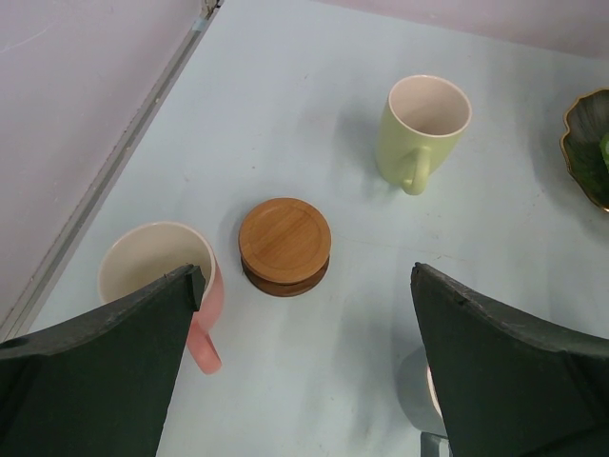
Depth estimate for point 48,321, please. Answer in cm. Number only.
34.6

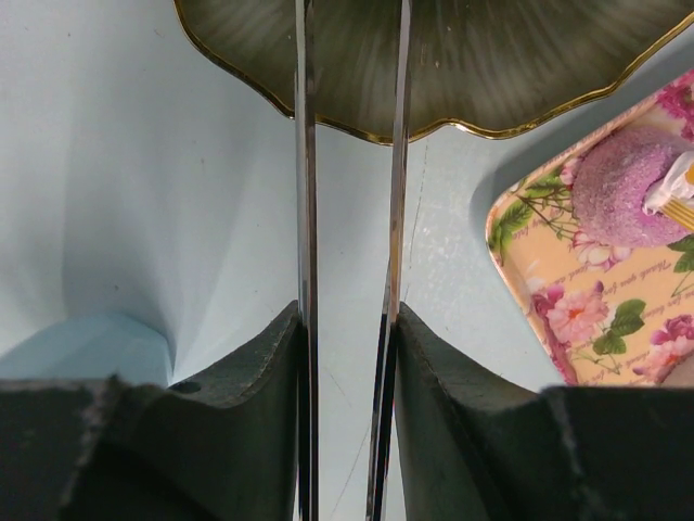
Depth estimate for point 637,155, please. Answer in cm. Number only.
17.8

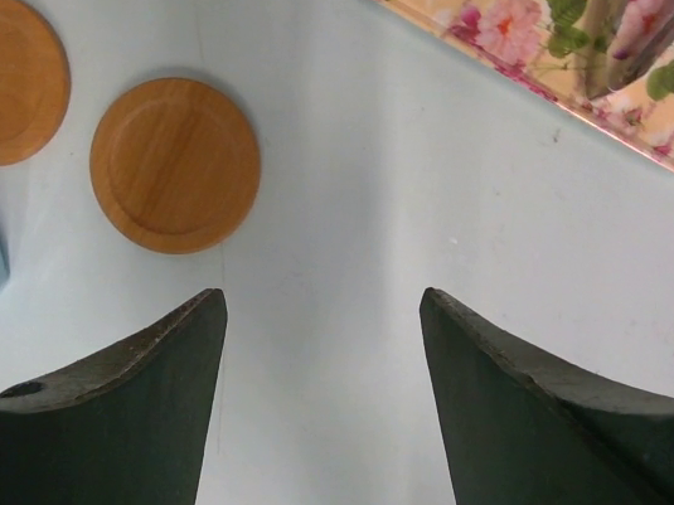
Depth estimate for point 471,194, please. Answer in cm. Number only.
24.6

